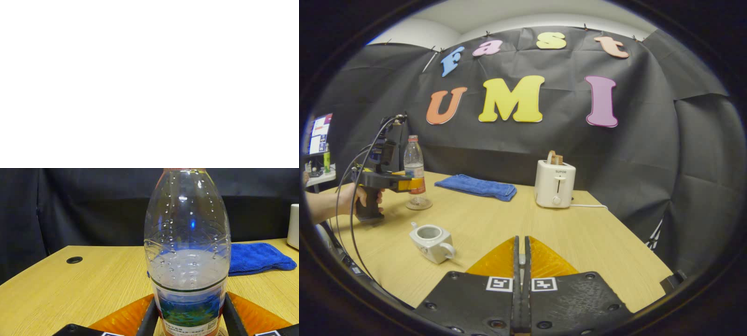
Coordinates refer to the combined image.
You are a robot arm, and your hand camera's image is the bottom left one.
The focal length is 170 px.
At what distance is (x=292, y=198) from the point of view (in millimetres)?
326

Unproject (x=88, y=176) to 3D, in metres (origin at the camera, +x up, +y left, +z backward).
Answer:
(0.269, 0.225, -0.469)

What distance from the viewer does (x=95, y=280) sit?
33.2 cm

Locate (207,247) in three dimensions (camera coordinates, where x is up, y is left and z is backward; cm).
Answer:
(0.2, -3.3, -8.9)

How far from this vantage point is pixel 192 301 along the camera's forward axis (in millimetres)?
100

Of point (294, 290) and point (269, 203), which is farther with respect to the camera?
point (269, 203)

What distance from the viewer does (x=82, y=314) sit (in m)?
0.223

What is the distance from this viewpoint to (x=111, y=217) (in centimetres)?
50.7

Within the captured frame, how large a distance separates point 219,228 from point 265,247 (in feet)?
1.092

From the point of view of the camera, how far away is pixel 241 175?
348 millimetres

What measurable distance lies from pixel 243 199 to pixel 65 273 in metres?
0.525

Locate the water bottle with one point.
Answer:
(187, 247)

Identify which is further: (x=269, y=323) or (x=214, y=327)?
(x=214, y=327)

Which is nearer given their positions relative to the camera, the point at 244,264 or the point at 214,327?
the point at 214,327

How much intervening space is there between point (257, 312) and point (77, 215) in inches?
23.28

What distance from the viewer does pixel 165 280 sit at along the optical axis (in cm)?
10.1

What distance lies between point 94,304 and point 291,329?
261 mm

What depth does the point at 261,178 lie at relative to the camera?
1.094ft
